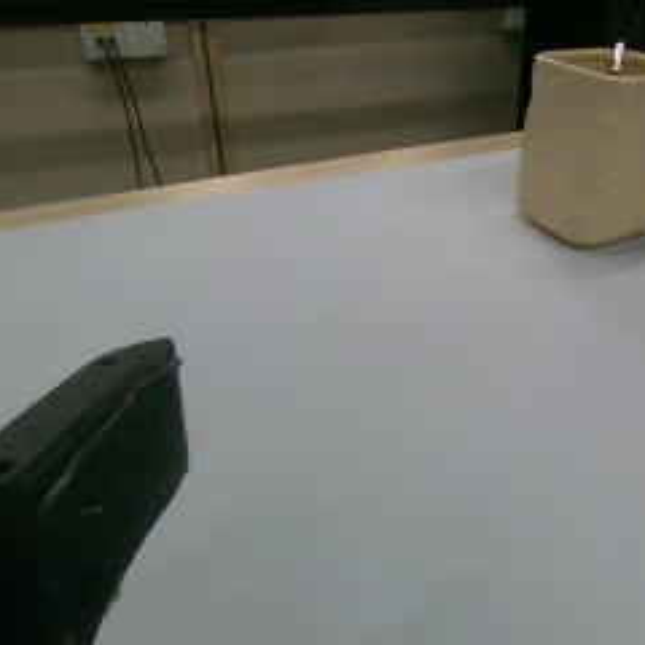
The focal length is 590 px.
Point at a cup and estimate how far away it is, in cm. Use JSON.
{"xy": [608, 122], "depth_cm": 33.4}
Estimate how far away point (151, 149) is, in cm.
141.5
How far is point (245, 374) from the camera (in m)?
0.272
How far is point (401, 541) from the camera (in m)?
0.201
